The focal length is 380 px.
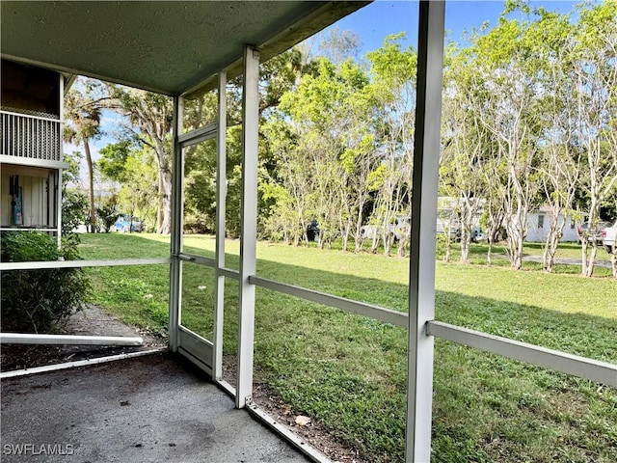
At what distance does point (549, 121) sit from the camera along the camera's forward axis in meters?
1.72

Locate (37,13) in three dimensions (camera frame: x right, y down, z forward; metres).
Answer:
(-1.57, -1.26, 2.18)

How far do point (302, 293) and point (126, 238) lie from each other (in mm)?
2618

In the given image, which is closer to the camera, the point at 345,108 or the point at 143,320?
the point at 345,108

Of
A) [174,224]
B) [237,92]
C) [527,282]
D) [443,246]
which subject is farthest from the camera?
[174,224]

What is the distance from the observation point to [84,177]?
3980 mm

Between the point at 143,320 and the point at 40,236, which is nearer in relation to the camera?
the point at 40,236

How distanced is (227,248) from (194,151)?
3.70 feet

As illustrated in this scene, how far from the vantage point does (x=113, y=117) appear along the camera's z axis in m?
4.34

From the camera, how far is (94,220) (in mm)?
3957

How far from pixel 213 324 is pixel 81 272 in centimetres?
159

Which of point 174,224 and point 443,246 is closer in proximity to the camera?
point 443,246

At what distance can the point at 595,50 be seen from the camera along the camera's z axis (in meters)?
1.56

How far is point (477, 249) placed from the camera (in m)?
2.06

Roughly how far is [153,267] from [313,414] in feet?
8.49

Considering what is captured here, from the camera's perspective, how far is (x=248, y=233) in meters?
2.67

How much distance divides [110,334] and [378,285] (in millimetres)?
2856

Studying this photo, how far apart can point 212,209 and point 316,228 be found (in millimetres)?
981

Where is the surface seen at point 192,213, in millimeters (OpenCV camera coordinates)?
(-1136, -174, 3676)

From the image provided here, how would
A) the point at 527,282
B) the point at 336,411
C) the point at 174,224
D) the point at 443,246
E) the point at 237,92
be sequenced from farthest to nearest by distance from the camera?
the point at 174,224 → the point at 237,92 → the point at 336,411 → the point at 443,246 → the point at 527,282

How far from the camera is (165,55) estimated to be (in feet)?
8.98

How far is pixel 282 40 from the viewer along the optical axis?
8.13 feet

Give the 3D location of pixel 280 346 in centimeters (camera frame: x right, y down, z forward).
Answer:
(-26, 104, 339)
